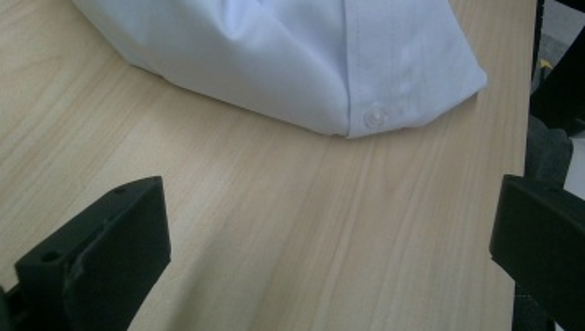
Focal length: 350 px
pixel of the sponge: Not in the image
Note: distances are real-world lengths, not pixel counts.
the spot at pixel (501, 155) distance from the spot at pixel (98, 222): 20.5 cm
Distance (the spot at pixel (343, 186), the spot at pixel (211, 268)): 7.0 cm
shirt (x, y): (292, 44)
